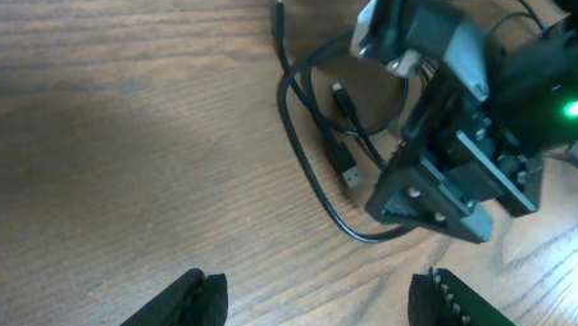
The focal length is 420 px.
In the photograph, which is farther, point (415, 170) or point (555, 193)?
point (555, 193)

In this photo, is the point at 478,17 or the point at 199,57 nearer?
the point at 199,57

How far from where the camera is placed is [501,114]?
7.90 inches

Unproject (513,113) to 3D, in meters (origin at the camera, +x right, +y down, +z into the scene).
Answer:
(0.111, -0.024, 0.196)

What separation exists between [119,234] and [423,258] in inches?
8.26

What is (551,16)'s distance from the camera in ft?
1.605

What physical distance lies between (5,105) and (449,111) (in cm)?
24.2

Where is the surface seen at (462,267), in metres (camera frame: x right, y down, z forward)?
(0.136, 0.082, 0.320)

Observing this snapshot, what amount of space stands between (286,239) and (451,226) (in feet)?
0.348

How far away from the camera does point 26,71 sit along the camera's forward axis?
0.821 ft

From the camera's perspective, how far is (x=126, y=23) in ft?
0.925

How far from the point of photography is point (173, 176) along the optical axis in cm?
26.2

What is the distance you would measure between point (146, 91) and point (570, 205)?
0.397 meters

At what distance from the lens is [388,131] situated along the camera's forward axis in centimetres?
33.6

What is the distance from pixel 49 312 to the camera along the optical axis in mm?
219

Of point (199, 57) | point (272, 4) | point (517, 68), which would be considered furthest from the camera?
point (272, 4)

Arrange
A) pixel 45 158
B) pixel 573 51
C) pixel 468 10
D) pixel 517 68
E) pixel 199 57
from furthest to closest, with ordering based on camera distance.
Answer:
pixel 468 10, pixel 199 57, pixel 45 158, pixel 517 68, pixel 573 51

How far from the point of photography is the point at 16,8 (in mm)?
259

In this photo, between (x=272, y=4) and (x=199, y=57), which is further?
(x=272, y=4)

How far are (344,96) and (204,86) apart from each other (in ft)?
0.347

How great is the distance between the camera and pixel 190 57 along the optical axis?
0.291m

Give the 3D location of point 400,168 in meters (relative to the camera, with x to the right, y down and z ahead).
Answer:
(0.058, 0.003, 0.213)

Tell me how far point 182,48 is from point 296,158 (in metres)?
0.110
